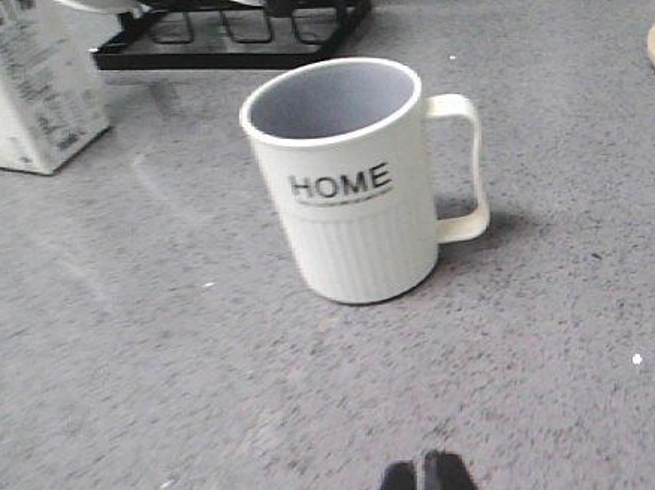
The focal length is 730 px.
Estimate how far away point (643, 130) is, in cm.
43.8
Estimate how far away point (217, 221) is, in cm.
43.6
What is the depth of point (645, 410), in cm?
28.6
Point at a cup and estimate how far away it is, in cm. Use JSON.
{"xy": [356, 151], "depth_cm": 28.7}
